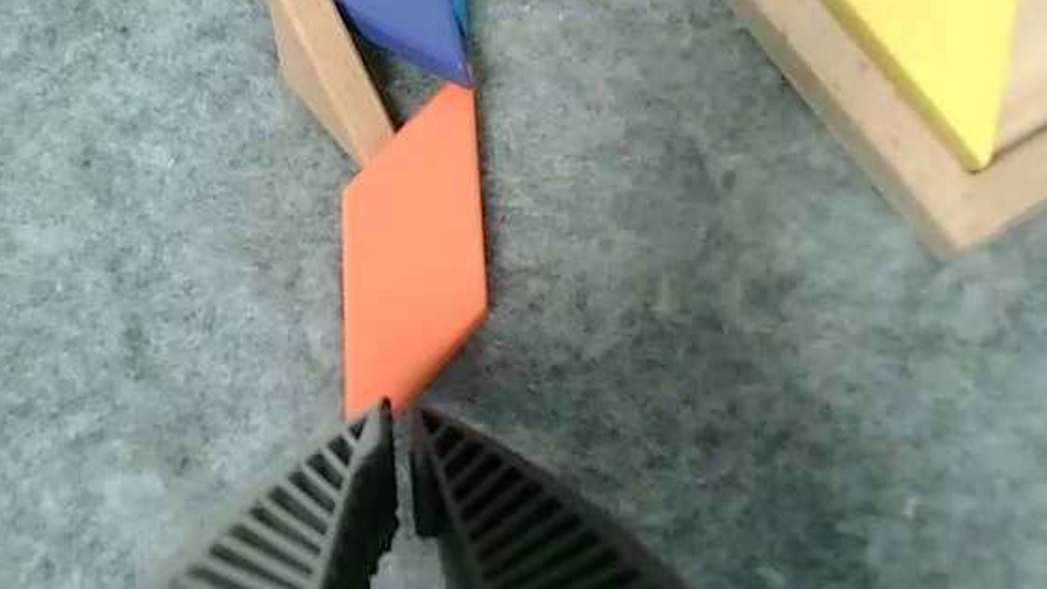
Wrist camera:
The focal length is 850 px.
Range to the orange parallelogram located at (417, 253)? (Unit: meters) 0.140 meters
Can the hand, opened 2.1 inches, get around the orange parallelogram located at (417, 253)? yes
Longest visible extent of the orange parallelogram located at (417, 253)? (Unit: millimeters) 48 millimeters
